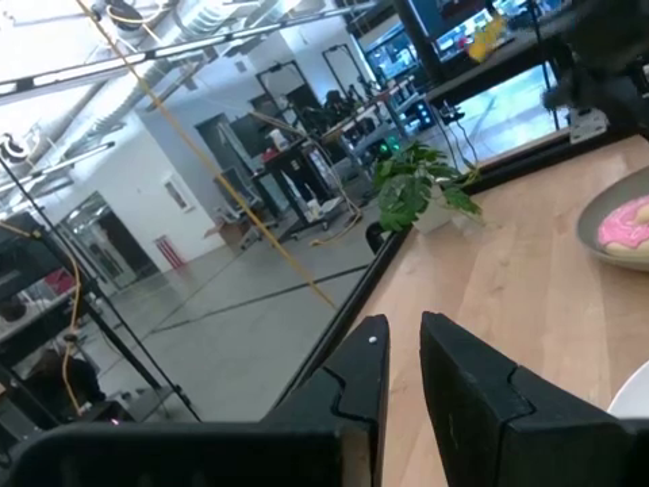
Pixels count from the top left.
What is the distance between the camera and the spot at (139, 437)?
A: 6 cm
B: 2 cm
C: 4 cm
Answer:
C
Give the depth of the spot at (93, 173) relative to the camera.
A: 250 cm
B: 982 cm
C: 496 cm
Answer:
C
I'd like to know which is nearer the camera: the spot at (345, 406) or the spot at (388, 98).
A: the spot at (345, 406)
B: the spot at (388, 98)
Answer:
A
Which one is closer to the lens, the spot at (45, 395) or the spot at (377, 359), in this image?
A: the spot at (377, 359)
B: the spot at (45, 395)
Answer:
A
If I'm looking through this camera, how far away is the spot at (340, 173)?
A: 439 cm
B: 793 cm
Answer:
A
